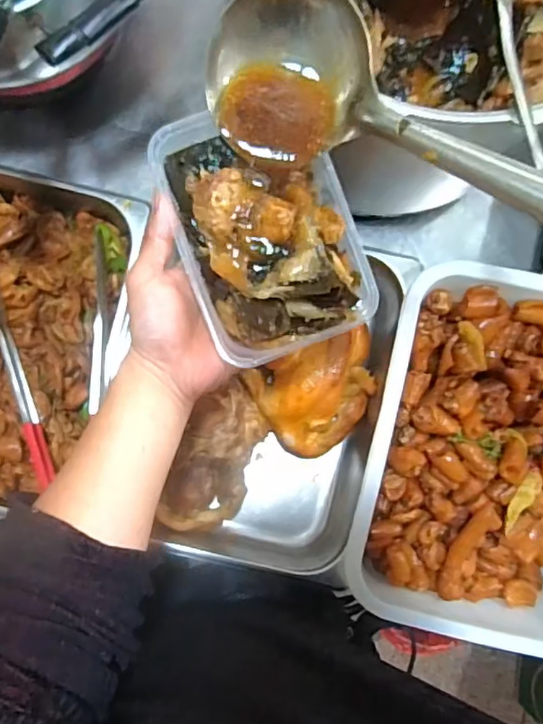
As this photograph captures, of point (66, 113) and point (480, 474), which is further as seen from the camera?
point (66, 113)

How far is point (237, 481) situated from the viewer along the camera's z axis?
55.1cm

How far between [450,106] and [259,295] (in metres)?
0.24

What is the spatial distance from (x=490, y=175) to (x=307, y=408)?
0.28 meters

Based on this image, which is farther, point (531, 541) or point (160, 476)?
point (531, 541)

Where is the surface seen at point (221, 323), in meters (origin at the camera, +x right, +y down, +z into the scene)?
(-0.037, -0.024, 0.393)

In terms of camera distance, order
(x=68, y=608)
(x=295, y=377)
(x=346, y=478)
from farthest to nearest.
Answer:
(x=346, y=478) → (x=295, y=377) → (x=68, y=608)

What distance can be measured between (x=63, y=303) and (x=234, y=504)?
0.847 feet

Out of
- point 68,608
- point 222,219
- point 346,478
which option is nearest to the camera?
point 68,608

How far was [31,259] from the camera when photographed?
1.850 feet

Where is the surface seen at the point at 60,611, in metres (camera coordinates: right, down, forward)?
(-0.121, 0.144, 0.299)

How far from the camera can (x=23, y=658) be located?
280mm

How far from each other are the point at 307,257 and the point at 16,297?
0.31 m

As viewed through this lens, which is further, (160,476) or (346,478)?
(346,478)

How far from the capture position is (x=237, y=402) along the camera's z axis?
543mm

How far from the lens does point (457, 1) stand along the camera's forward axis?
476 mm

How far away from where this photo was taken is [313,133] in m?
0.37

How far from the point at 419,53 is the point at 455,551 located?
1.401 feet

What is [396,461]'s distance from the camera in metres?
0.55

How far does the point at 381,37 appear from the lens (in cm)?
47.1

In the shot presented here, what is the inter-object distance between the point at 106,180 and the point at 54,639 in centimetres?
47.6

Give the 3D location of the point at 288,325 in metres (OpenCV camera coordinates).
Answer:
(0.009, -0.021, 0.374)

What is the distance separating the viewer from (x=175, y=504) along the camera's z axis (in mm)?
553
